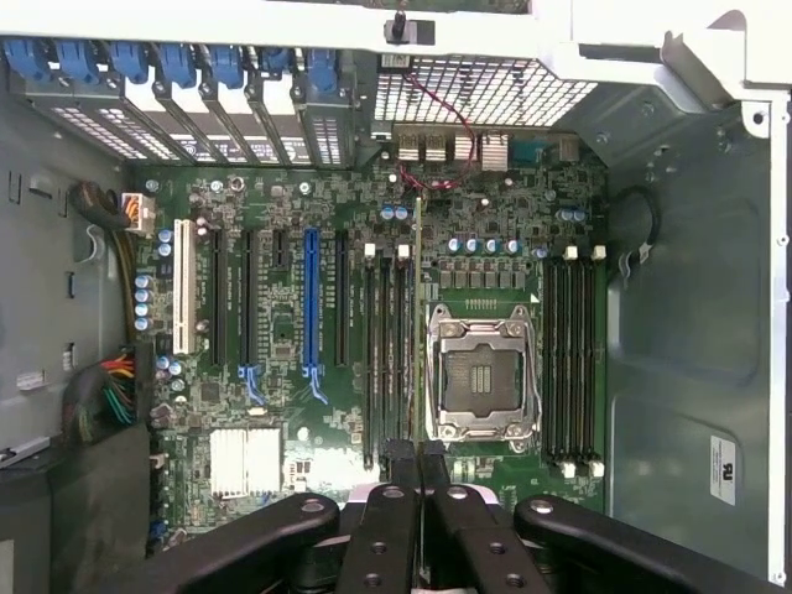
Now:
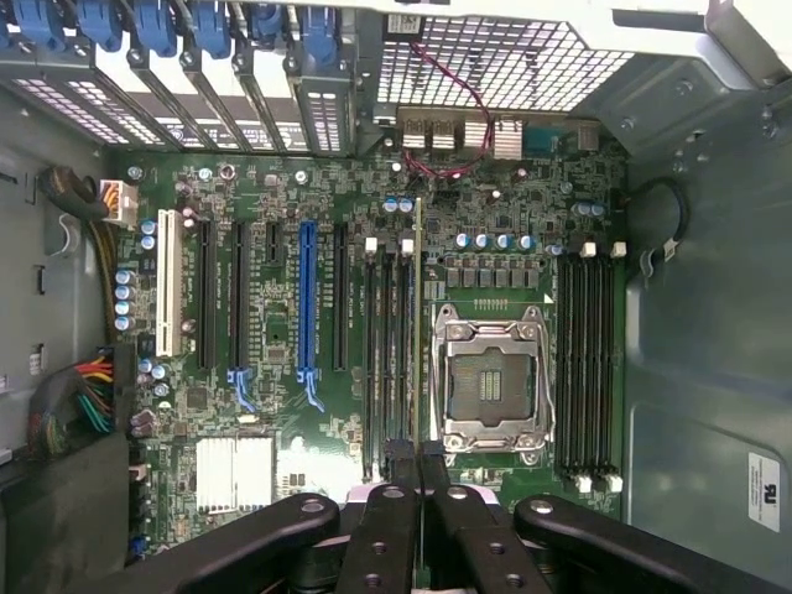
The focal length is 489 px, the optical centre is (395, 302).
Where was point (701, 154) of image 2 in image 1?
[669, 165]
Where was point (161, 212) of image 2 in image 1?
[177, 221]
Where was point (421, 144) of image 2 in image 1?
[415, 157]
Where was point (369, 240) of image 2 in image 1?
[368, 246]
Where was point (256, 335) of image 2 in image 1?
[264, 334]
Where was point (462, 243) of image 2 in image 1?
[454, 247]
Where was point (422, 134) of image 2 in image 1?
[416, 148]
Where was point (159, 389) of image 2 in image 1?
[175, 384]
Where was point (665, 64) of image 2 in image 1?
[629, 90]
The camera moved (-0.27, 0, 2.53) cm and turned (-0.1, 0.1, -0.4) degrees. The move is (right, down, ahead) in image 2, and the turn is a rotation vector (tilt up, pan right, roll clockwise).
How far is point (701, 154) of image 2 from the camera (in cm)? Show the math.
In image 1: (669, 165)
Lens distortion: small
With the camera's turn undone = (669, 165) rotated by (0.1, -0.1, 0.4) degrees = (669, 166)
Parallax in x = 669 - 701 = -32 px
Pixels from centre = 669 - 395 = 274 px
Depth = (focal length × move right - pixels from centre × move ahead) / parallax = (489 × (-0.27) - 274 × 2.53) / (-32) = (-132.03 - 693.22) / (-32) = -825.25 / (-32) = 25.8 cm
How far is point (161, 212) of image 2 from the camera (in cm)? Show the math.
In image 1: (177, 221)
Lens distortion: small
With the camera's turn undone = (177, 221) rotated by (0.1, -0.1, 0.4) degrees = (176, 219)
Parallax in x = 176 - 161 = 15 px
Pixels from centre = 176 - 395 = -219 px
Depth = (focal length × move right - pixels from centre × move ahead) / parallax = (489 × (-0.27) - (-219) × 2.53) / 15 = (-132.03 - (-554.07)) / 15 = 422.04 / 15 = 28.1 cm
